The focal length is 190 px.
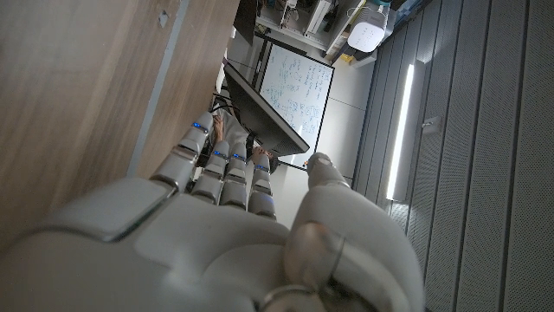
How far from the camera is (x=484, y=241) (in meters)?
1.09

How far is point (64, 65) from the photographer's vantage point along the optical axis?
12.0 centimetres

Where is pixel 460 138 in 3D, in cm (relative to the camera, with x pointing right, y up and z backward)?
(131.0, 14.3, -134.0)

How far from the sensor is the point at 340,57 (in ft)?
7.87

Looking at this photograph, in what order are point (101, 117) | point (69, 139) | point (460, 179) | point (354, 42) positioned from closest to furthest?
1. point (69, 139)
2. point (101, 117)
3. point (460, 179)
4. point (354, 42)

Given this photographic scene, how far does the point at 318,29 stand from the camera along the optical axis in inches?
86.45

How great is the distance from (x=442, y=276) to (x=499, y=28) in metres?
1.56

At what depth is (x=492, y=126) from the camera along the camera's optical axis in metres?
1.18

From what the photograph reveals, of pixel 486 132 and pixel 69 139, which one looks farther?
pixel 486 132

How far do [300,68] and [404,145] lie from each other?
1.24 m

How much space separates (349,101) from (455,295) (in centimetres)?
194.4

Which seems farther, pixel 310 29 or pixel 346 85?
pixel 346 85

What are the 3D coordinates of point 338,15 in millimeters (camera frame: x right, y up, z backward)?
(694, 1419, -2032)

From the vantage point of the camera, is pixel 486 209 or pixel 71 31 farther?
pixel 486 209

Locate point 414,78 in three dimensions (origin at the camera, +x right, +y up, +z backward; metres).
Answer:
(1.286, 0.691, -1.753)

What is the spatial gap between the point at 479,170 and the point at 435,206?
34.1 centimetres

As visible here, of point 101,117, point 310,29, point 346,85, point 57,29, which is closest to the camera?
point 57,29

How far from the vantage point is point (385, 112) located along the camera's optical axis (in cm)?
214.4

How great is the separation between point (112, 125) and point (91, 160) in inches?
1.32

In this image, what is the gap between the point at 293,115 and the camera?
2.10m

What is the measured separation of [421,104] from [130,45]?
7.131 feet

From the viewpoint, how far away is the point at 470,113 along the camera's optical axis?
1316 millimetres

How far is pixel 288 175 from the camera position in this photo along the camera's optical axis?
2.36 m
